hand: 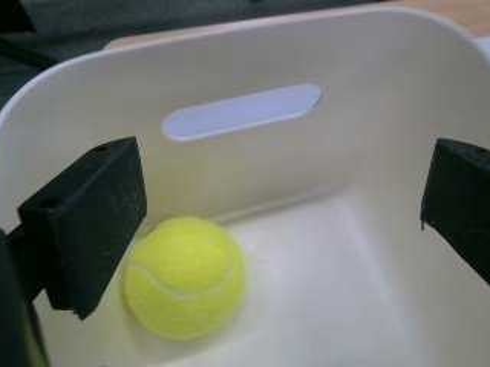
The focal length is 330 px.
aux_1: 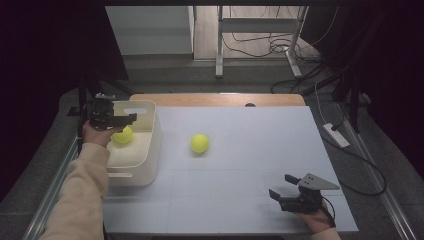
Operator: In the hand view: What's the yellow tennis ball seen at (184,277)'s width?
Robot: 69 mm
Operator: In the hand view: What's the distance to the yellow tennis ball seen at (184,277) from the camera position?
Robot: 179 mm
